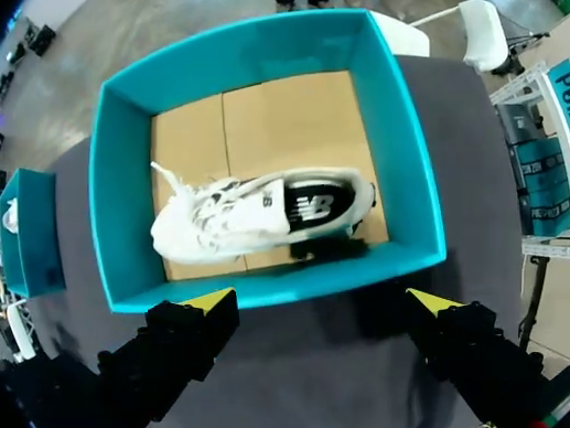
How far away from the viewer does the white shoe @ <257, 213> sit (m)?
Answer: 0.222 m
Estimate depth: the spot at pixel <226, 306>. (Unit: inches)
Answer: 4.1 in
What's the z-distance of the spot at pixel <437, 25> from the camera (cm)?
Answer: 104.9 cm
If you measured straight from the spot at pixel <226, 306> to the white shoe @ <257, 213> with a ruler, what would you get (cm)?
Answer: 12.7 cm
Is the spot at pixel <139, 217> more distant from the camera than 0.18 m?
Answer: Yes
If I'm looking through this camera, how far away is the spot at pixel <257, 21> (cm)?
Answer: 19.6 cm
